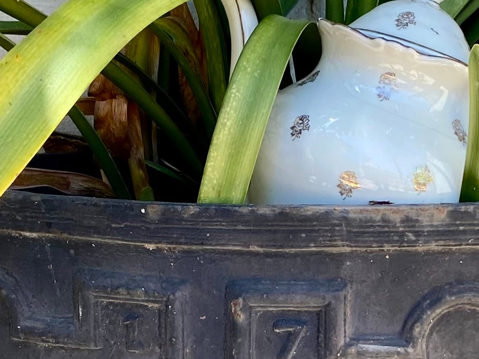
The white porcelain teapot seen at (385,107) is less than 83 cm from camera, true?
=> Nope
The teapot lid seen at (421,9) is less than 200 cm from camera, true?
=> Yep
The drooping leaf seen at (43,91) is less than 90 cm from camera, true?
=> Nope
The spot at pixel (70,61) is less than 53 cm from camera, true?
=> Nope
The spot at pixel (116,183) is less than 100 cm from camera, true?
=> Nope
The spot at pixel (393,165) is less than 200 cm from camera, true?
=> Yep
